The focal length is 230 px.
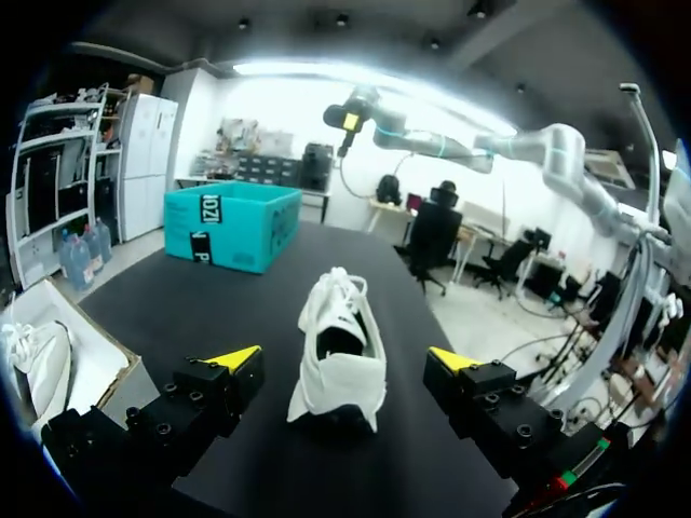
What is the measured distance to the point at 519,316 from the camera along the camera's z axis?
2.294 meters

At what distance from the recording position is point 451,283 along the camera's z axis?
285.8cm

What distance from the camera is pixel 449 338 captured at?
1691 mm

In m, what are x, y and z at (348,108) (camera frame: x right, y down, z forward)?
(0.002, -0.403, 0.484)

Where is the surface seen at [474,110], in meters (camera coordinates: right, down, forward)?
(1.789, -2.186, 2.288)

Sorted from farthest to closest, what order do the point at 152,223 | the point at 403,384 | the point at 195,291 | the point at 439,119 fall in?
the point at 439,119
the point at 152,223
the point at 195,291
the point at 403,384

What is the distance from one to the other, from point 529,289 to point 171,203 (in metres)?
5.043

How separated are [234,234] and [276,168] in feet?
8.344

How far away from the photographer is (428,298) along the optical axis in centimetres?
229.8

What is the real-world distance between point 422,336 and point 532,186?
171.82 inches

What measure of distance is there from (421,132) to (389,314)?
635 millimetres

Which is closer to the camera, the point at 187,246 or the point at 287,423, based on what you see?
the point at 287,423

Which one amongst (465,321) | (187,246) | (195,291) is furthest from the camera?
(465,321)

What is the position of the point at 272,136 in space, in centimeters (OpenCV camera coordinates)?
(-102.6, -177.1, 264.7)

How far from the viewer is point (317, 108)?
106.09 inches

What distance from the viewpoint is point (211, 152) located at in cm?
277.0

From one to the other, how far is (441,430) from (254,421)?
0.692 ft

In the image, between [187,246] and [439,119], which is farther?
[439,119]

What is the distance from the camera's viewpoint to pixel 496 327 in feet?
6.469

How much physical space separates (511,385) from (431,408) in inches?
8.84

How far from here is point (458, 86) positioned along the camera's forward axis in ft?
7.139

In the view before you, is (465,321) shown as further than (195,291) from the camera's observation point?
Yes

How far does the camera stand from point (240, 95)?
2575 mm
